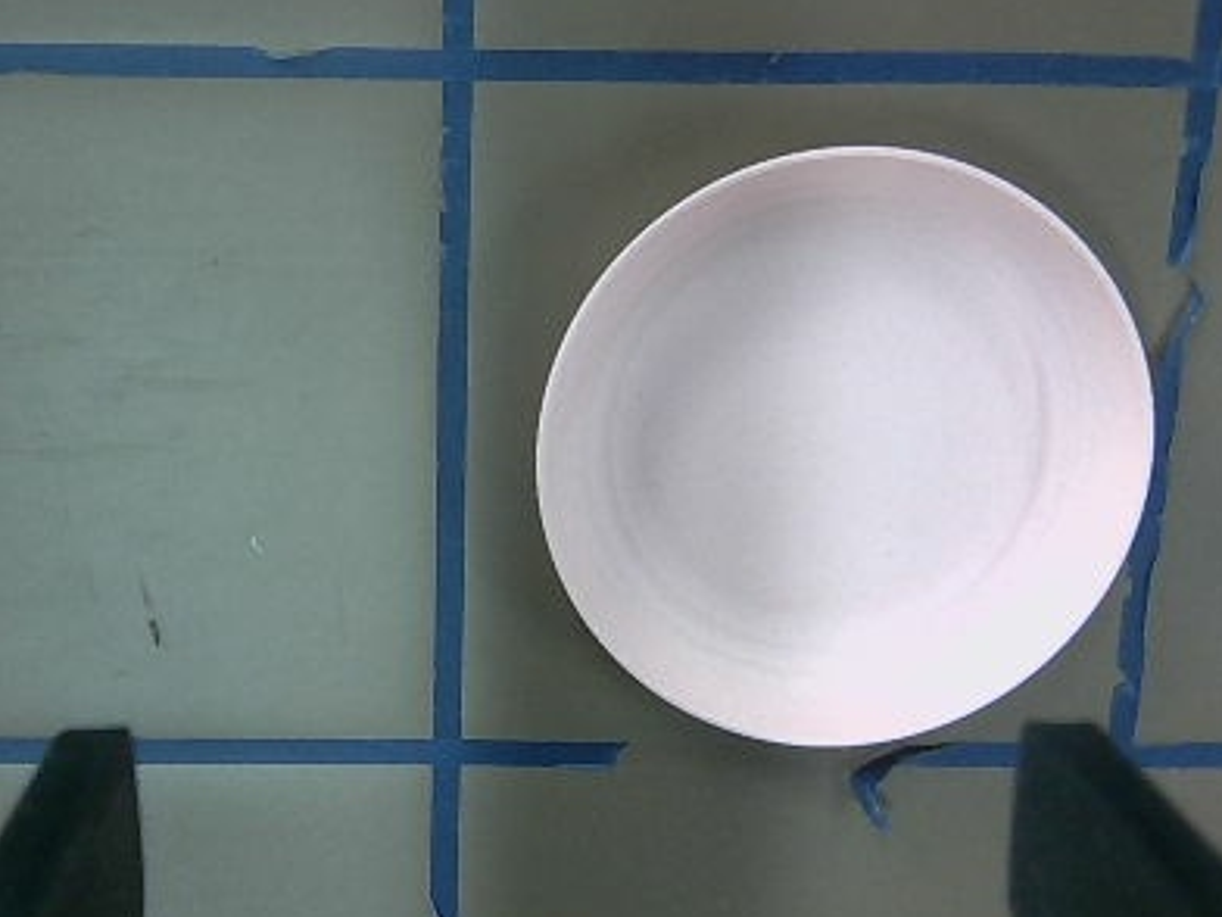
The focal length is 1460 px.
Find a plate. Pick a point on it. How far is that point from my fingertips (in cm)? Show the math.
Where the fingertips would meet: at (572, 760), depth ≈ 15.9 cm
Plate: at (849, 419), depth ≈ 48.6 cm
Ahead = object depth - fingertip depth = 48.6 - 15.9 = 32.7 cm
Right of the fingertips ≈ 11.6 cm
Down from the fingertips ≈ -3.4 cm
Distance = √(ahead² + right² + down²) = √(32.7² + 11.6² + (-3.4)²) = 34.9 cm
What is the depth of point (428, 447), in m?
0.492
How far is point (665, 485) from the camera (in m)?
0.488
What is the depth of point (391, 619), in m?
0.505
